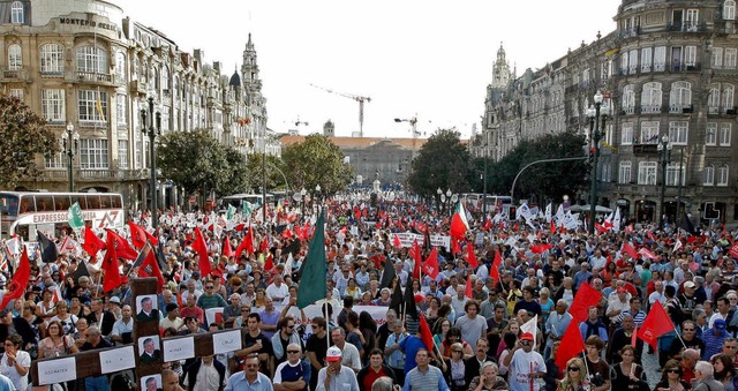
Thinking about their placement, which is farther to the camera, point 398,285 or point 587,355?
point 398,285

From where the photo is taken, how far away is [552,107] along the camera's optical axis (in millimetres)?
69625

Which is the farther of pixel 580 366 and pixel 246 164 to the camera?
pixel 246 164

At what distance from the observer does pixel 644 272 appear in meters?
15.1

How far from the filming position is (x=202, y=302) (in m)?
11.3

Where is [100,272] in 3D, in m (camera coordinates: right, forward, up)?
(-6.42, 15.48, -1.85)

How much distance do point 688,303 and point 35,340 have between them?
38.7 ft

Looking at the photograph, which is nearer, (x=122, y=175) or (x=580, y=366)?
(x=580, y=366)

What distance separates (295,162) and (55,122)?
95.4 feet

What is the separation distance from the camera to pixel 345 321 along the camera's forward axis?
962 centimetres

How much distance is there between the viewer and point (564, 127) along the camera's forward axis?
65.1m

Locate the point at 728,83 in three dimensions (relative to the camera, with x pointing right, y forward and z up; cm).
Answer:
(2665, 4797, 830)

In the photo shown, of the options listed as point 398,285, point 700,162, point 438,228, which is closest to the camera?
point 398,285

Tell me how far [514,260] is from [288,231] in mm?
11330

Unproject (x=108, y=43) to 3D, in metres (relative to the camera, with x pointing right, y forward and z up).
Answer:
(-19.86, 49.38, 11.62)

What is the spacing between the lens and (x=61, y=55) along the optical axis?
48.1m

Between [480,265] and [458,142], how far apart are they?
48.1 m

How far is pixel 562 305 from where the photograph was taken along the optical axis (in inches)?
399

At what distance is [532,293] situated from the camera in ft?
36.3

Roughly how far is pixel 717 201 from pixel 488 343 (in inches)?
1820

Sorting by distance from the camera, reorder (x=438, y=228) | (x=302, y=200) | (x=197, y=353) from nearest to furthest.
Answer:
(x=197, y=353) → (x=438, y=228) → (x=302, y=200)

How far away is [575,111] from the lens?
6203cm

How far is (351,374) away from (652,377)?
21.6ft
